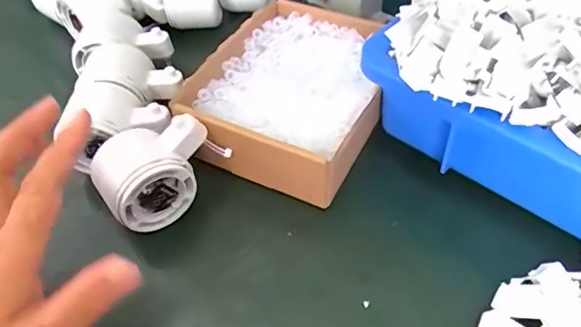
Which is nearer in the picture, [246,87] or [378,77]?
[378,77]

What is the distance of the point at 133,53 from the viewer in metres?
0.408

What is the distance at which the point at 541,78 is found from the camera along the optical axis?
0.912ft

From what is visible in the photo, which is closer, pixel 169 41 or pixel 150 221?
pixel 150 221

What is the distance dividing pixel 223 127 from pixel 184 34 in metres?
0.198

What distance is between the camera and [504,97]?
0.277m

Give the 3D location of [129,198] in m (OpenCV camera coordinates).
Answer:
(-0.105, 0.023, 0.317)

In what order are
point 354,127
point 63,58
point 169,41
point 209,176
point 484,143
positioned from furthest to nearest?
1. point 63,58
2. point 169,41
3. point 209,176
4. point 354,127
5. point 484,143

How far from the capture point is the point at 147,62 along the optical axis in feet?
1.353

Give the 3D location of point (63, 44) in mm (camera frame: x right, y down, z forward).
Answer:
(-261, -138, 561)

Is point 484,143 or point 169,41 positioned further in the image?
point 169,41

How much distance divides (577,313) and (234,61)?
30.6 centimetres

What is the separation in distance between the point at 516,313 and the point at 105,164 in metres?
0.285

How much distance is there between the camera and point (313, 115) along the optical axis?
0.366m

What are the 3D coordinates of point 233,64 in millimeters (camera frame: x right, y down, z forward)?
(-48, -84, 410)

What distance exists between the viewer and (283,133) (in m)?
0.355

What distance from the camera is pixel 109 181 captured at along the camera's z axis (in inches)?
13.66

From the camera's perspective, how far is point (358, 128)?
346 mm

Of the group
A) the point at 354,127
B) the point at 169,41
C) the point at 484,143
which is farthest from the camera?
the point at 169,41

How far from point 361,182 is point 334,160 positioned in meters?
0.053

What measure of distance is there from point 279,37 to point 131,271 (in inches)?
10.60

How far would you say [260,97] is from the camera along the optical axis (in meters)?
0.385
